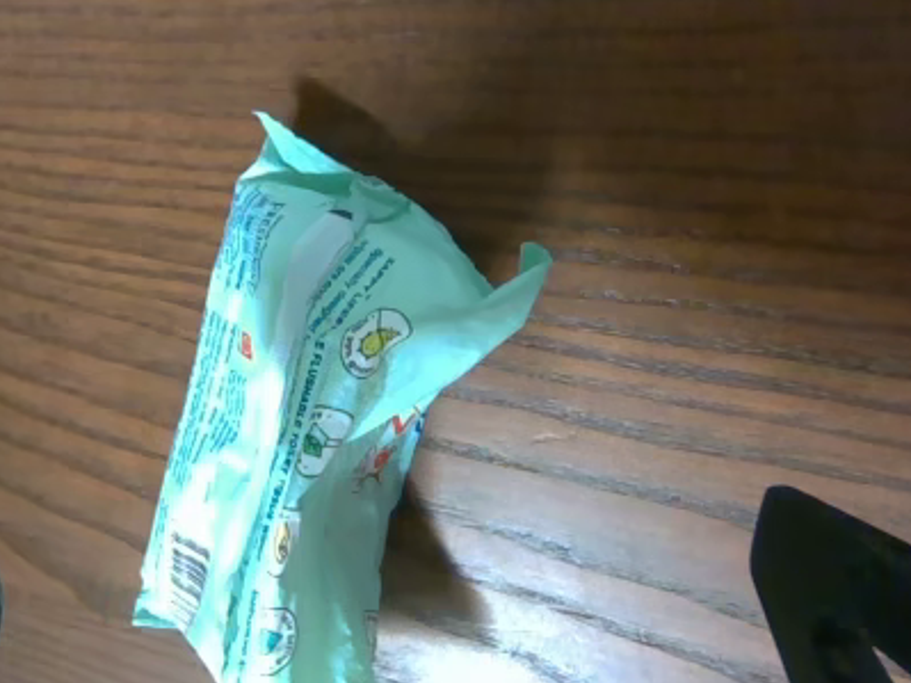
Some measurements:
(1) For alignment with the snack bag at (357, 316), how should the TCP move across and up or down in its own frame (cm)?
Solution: 0.0 centimeters right and 1.7 centimeters up
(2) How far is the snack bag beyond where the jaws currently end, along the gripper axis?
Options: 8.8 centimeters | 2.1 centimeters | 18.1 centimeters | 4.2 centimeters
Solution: 4.2 centimeters
